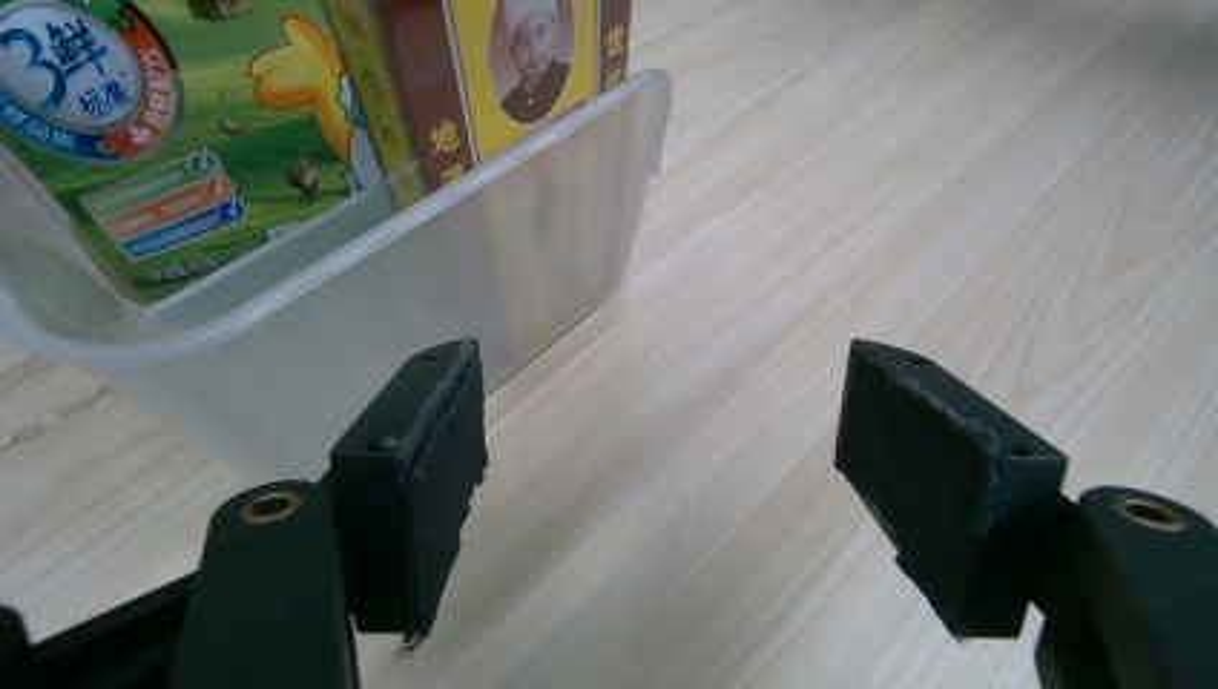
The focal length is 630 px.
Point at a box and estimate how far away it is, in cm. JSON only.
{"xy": [257, 357], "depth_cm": 10.2}
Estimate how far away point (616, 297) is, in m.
0.216
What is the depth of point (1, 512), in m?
0.167
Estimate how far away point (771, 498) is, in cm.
17.8
